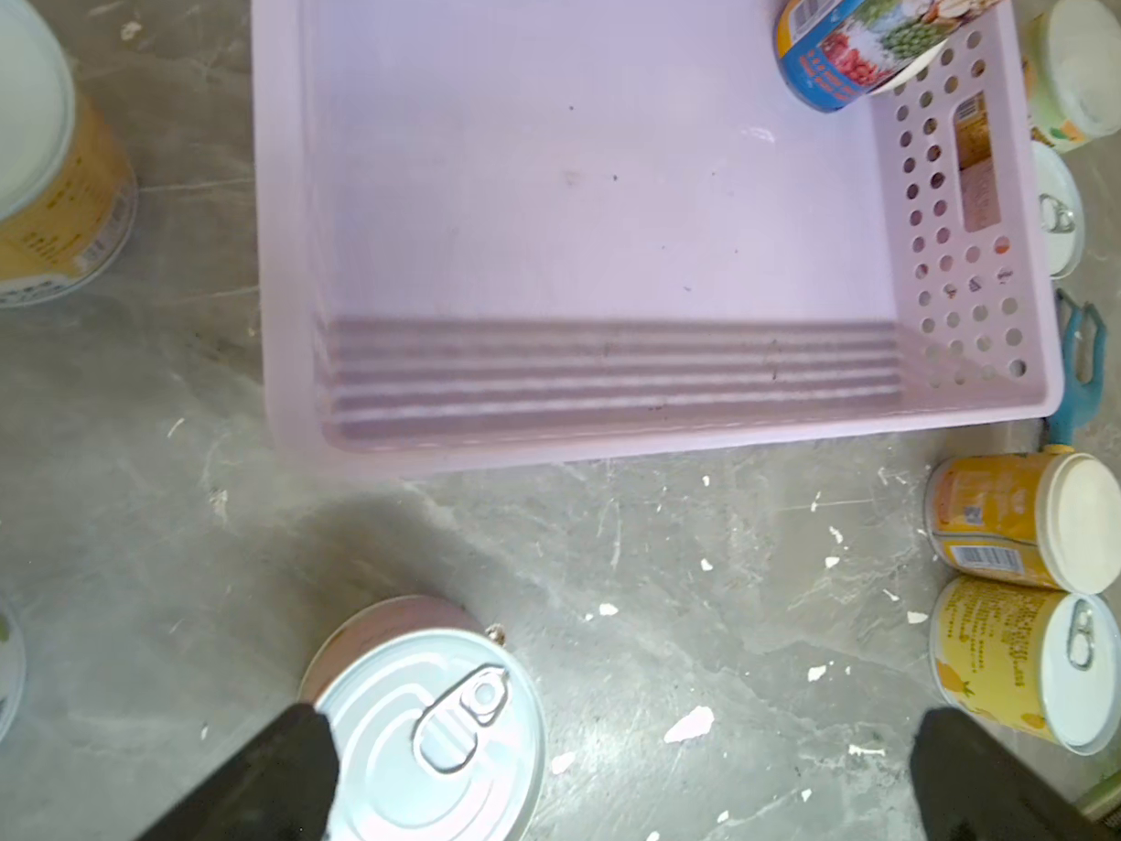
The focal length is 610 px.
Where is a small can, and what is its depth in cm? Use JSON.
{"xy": [1027, 648], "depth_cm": 30.9}
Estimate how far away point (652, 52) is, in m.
0.316
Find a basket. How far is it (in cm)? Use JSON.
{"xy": [587, 252], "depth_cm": 28.8}
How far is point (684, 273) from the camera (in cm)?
31.0
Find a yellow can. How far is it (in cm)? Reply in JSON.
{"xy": [1027, 518], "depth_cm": 31.1}
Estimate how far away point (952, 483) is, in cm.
35.4
